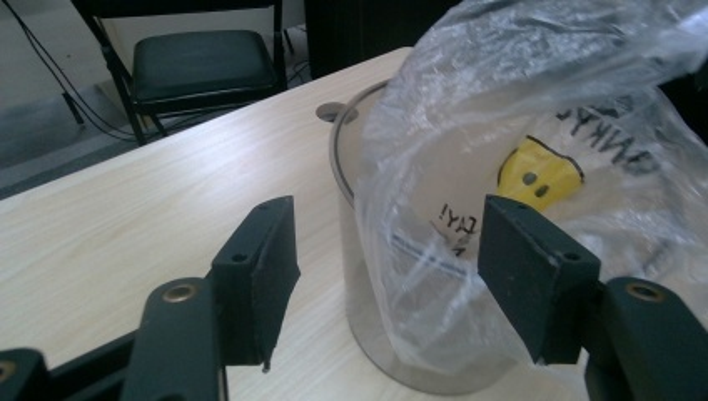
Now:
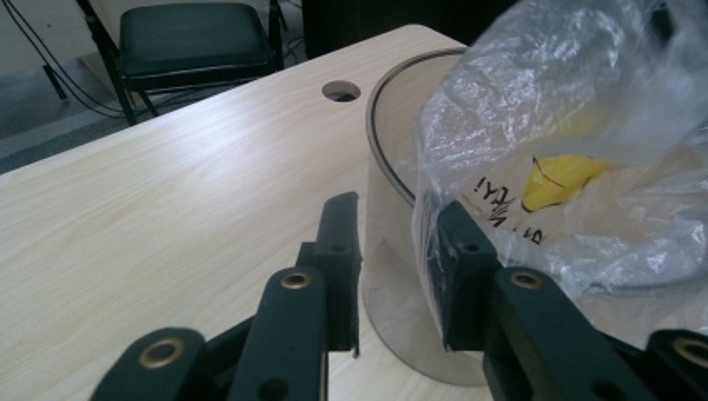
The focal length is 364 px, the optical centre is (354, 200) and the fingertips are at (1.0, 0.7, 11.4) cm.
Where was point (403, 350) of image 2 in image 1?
[383, 360]
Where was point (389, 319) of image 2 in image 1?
[371, 331]
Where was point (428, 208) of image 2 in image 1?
[372, 221]
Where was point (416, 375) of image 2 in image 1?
[394, 384]
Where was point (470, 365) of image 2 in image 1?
[440, 375]
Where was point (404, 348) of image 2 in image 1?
[385, 359]
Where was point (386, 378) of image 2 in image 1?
[365, 387]
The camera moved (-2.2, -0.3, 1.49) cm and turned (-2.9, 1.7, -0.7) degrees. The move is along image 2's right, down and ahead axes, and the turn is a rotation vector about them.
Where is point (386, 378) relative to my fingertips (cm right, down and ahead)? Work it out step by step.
Match in image 1: (365, 387)
Lens distortion: small
Without the rotation = (365, 387) rotated by (2.9, -1.7, 0.7) degrees = (352, 364)
Parallax in x = 352 - 386 = -34 px
Pixels from centre = 352 - 354 = -2 px
Depth = (focal length * move right - pixels from centre * move ahead) / parallax = (364 * (-2.2) - (-2) * 1.49) / (-34) = (-800.8 - (-2.98)) / (-34) = -797.82 / (-34) = 23.5 cm
Right of the camera = (x - centre x) * depth / focal length = (386 - 354) * 23.5 / 364 = 2.1 cm
Down from the camera = (y - centre y) * depth / focal length = (378 - 200) * 23.5 / 364 = 11.5 cm
Offset = (right, down, depth) - fingertips = (2.1, 11.5, 23.5) - (1.0, 0.7, 11.4) = (1.1, 10.8, 12.1) cm
If I closed now, would that point be between the fingertips? no
